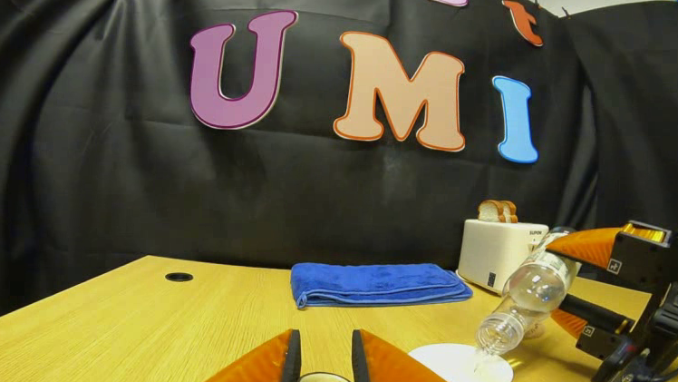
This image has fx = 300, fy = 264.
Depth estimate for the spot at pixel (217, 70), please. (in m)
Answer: about 0.563 m
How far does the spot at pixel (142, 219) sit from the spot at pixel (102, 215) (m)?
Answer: about 0.109 m
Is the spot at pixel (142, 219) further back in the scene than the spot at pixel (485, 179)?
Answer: nope
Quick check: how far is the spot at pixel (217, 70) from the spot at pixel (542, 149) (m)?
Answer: about 0.897 m
